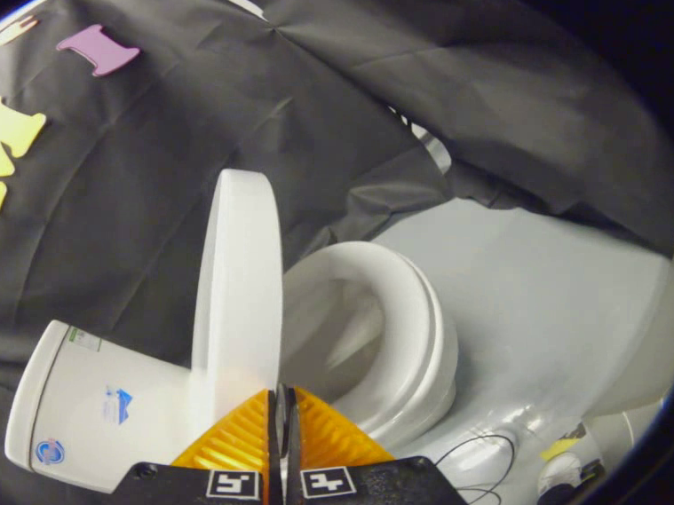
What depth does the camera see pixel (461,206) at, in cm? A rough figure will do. 93 cm or so.
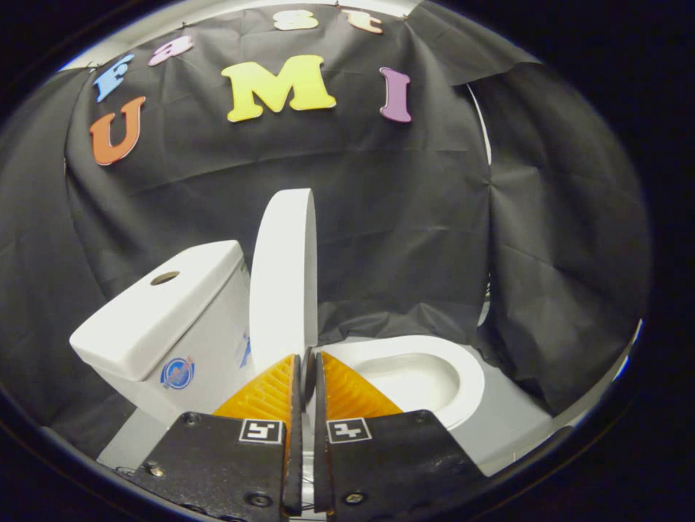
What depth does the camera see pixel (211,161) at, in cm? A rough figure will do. 66 cm or so.
